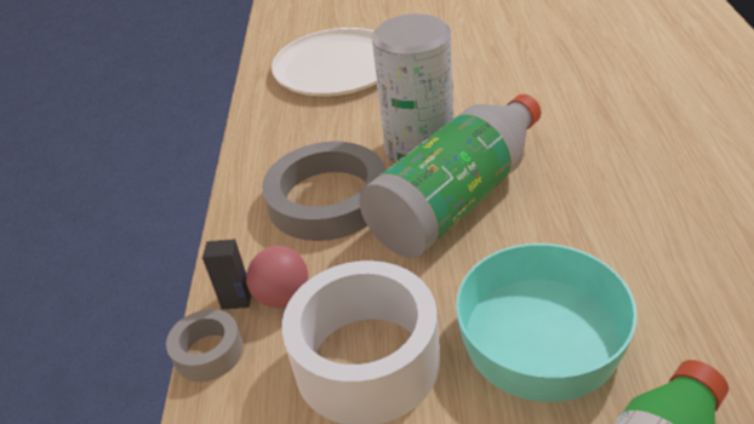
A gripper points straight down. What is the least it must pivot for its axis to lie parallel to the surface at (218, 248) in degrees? about 89°
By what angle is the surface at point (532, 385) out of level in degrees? about 82°
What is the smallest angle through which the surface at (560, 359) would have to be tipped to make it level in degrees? about 0°
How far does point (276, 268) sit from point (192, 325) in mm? about 73 mm
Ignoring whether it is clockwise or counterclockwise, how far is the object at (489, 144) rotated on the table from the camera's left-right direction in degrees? about 48°
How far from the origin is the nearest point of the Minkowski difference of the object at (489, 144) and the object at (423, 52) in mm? about 5 mm
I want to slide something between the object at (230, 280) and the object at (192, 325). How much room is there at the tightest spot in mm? about 15 mm
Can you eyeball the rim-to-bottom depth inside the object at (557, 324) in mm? about 31 mm
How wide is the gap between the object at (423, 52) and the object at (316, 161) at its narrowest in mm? about 18 mm
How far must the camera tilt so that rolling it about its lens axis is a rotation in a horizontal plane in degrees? about 49°
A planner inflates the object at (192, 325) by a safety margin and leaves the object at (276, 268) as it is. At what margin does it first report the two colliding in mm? about 22 mm
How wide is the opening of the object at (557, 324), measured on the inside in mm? about 112 mm
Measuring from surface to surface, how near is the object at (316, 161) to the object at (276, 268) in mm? about 41 mm
